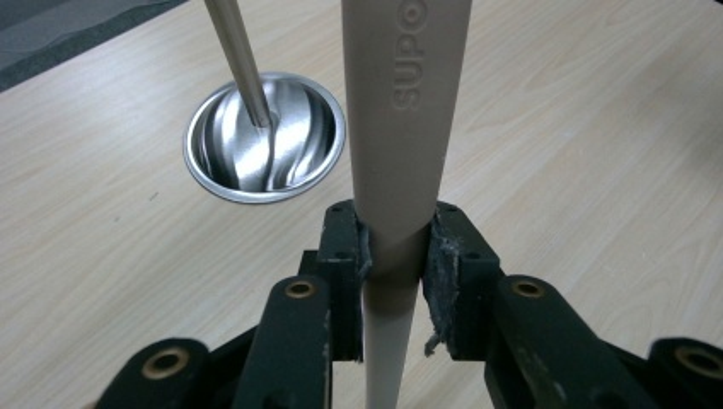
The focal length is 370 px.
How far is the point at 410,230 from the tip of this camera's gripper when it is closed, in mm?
25

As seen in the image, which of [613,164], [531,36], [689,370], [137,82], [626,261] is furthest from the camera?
[531,36]

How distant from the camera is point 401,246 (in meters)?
0.09

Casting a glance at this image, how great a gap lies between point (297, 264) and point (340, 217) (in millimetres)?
201

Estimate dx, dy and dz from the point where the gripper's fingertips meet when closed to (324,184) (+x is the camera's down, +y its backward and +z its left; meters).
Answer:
(-0.025, -0.205, 0.041)

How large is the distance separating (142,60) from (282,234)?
0.26 m

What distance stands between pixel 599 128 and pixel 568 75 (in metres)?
0.07

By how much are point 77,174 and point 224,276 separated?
0.556 feet

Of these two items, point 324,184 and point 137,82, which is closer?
point 324,184

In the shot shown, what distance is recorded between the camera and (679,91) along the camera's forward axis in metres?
0.38

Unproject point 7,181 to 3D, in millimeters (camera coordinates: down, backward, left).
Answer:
(-20, -317, 306)

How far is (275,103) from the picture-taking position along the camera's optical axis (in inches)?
13.53

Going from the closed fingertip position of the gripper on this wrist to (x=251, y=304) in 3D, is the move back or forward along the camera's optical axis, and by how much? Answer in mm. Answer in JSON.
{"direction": "forward", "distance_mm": 159}

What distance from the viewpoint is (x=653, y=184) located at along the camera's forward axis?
12.87 inches

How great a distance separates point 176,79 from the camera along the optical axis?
0.37m

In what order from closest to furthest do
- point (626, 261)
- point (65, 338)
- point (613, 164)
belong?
point (65, 338) < point (626, 261) < point (613, 164)

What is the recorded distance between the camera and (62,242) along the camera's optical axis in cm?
29.3

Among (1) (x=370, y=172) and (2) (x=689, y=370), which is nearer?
(2) (x=689, y=370)

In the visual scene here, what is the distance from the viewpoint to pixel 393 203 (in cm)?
8.4

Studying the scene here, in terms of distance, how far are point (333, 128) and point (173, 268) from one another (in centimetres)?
17.6

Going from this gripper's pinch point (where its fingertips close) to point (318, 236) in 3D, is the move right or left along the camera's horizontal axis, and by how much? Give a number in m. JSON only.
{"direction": "left", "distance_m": 0.045}

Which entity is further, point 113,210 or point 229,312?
point 113,210

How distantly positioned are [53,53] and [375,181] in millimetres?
1682

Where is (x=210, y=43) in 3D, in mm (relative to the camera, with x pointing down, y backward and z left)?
(-175, -398, 163)

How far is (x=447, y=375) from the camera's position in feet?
0.83

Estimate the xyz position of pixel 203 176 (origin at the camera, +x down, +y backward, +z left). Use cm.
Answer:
(-2.4, -31.3, 13.4)

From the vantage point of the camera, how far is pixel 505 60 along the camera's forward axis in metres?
0.39
